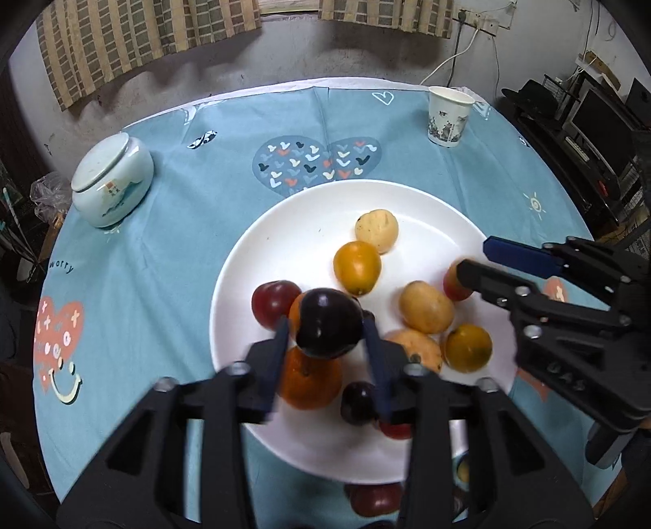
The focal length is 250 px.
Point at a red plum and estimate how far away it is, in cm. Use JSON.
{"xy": [274, 303], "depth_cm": 16.5}
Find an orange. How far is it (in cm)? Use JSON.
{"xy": [311, 381], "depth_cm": 13.8}
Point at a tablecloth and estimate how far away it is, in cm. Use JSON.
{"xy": [163, 244], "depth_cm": 23.0}
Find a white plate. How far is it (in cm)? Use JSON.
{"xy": [228, 293], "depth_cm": 18.1}
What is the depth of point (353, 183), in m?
0.231
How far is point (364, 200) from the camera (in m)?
0.235
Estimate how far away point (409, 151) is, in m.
0.309
